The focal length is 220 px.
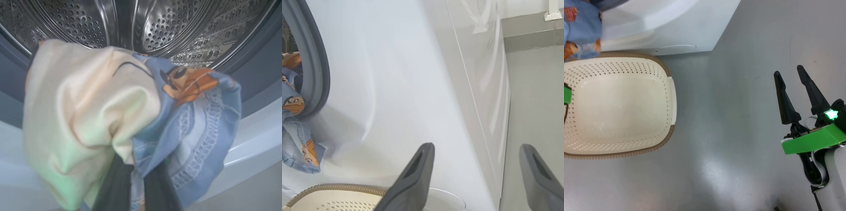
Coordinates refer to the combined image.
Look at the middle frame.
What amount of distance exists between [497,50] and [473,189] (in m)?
0.279

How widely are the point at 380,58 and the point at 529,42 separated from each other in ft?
2.330

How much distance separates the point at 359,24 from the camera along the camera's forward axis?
206 millimetres

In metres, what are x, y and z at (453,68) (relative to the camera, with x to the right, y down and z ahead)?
(0.031, -0.037, 0.212)

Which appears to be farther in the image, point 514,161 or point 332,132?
point 514,161

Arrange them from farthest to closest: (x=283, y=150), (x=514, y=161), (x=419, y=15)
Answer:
(x=514, y=161) > (x=283, y=150) > (x=419, y=15)

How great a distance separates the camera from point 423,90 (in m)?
0.221

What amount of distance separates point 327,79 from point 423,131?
0.133 metres

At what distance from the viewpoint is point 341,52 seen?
25.0 centimetres

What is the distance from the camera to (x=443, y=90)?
21.2 cm

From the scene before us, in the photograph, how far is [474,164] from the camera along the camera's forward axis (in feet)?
0.898

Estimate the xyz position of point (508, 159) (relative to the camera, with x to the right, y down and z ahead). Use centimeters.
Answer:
(19.2, 12.2, 45.2)

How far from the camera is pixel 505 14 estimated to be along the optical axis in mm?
841

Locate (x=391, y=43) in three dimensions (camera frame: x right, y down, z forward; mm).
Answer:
(-26, -55, 200)

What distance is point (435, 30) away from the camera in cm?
18.5

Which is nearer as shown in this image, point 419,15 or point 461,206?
point 419,15

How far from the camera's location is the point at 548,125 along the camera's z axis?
0.487 m

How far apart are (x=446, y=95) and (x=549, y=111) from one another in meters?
0.436

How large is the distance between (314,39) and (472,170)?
240mm

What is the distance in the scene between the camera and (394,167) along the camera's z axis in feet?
1.127

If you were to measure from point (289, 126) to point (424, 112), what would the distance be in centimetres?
20.2

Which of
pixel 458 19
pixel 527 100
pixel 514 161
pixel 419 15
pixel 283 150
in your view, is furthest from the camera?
pixel 527 100

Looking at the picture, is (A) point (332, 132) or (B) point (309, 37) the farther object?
(A) point (332, 132)
